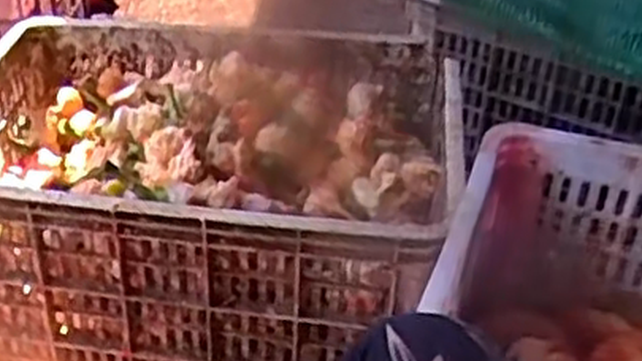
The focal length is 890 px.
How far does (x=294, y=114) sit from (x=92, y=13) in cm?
88.3

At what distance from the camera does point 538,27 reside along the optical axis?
1.085 m

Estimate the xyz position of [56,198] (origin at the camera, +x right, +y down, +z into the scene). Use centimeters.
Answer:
(-23.3, 1.7, 76.5)

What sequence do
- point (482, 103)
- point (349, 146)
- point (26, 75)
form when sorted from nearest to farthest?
point (349, 146) < point (26, 75) < point (482, 103)

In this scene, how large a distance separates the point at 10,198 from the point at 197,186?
17.6 cm

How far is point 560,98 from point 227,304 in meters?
0.552

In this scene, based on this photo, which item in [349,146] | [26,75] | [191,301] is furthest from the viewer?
[26,75]

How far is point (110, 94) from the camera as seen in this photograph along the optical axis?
1.052 meters

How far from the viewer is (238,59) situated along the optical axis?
1.023 meters

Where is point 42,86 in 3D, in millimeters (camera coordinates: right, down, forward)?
(-346, -117, 1072)

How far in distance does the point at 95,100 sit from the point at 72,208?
0.320 metres

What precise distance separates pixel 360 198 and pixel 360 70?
17.2 cm

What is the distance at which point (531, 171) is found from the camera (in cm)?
88.8

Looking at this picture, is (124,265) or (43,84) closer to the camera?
(124,265)

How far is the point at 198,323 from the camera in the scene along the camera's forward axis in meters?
0.855

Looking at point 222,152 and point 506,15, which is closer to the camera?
point 222,152

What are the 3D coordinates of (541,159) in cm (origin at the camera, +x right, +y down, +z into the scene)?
(20.5, -2.1, 87.8)

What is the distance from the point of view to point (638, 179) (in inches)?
33.95

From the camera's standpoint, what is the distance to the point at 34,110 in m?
1.044

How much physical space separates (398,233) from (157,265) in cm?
22.5

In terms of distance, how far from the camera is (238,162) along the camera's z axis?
0.898 meters

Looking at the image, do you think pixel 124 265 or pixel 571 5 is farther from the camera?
pixel 571 5

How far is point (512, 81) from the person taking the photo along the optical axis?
1172 mm
